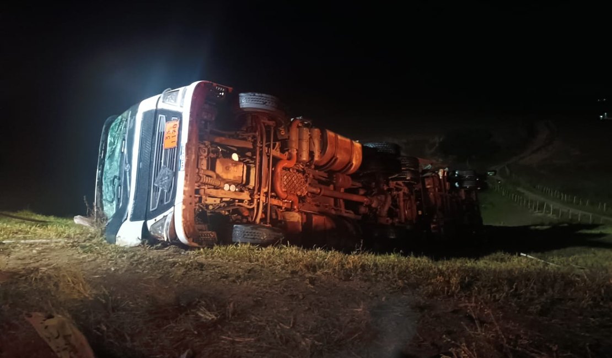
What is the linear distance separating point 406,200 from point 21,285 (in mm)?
9417

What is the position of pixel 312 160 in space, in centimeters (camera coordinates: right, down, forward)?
(12, -35, 845)

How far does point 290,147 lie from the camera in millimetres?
7742

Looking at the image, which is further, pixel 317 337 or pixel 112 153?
pixel 112 153

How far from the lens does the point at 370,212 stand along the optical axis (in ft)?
34.9

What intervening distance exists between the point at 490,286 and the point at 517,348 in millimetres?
1499

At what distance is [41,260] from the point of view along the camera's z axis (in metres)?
5.05

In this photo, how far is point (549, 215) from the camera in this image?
21.2m

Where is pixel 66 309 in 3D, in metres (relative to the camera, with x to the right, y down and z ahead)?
(-1.79, 0.98, 3.33)

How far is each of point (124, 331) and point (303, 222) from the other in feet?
17.1

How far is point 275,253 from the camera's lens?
19.2 ft

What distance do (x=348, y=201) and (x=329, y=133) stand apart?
2141 millimetres

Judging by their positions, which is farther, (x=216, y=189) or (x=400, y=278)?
(x=216, y=189)

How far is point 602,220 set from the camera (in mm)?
19016

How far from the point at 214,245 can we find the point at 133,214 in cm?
153

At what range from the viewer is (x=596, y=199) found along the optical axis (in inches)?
985

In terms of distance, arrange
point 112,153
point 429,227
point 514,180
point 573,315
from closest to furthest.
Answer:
point 573,315 < point 112,153 < point 429,227 < point 514,180

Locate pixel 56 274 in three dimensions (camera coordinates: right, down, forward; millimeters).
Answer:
(-2324, 886, 4145)

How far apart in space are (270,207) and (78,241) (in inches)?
115

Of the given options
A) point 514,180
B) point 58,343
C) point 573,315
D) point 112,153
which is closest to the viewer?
point 58,343

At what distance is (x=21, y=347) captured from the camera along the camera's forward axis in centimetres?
276

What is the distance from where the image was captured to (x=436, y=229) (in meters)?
12.7
